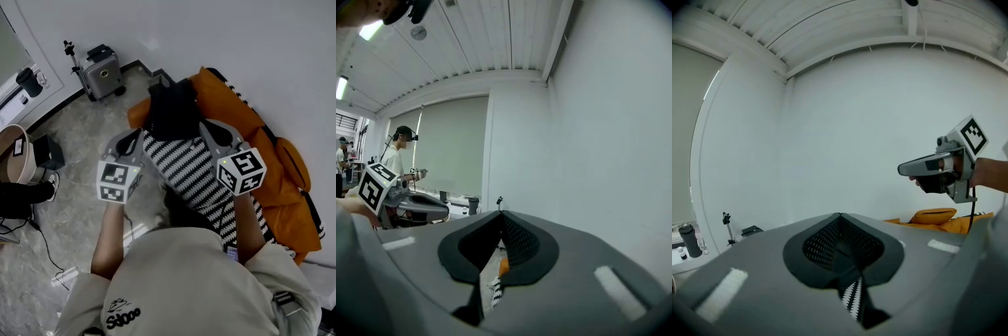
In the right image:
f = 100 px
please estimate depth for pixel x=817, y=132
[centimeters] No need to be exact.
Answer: 113 centimeters
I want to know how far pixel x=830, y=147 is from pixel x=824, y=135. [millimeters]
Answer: 166 millimeters
